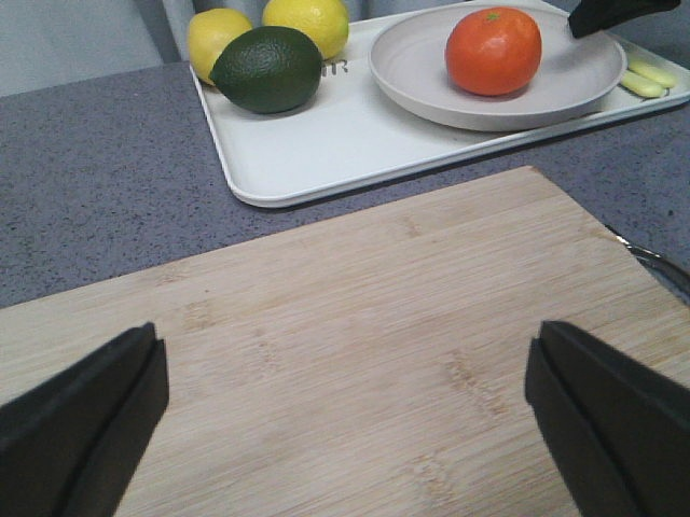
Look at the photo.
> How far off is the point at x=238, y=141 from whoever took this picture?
Maybe 0.40 meters.
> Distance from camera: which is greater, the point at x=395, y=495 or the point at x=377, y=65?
The more distant is the point at x=377, y=65.
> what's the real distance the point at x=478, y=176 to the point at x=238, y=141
Approximately 0.18 meters.
